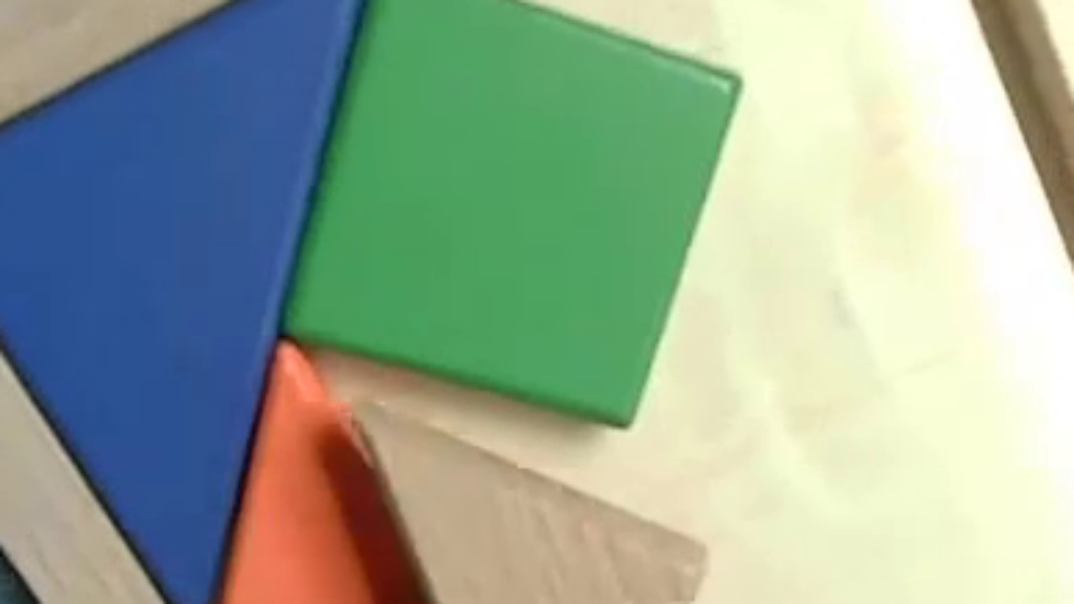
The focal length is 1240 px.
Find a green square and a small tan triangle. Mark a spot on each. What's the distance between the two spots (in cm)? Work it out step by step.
Green square: at (521, 153), depth ~ 11.5 cm
Small tan triangle: at (557, 591), depth ~ 11.2 cm
Offset across the image ~ 4.0 cm
Depth offset = 11.5 - 11.2 = 0.3 cm
Distance = sqrt(offset across the image**2 + depth offset**2) = sqrt(4.0**2 + 0.3**2) = 4.0 cm
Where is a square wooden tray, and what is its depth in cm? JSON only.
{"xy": [964, 425], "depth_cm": 13.6}
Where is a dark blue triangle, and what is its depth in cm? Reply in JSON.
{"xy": [123, 228], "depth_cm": 11.4}
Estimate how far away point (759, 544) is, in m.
0.136
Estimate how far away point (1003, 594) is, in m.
0.141
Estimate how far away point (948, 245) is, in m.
0.131
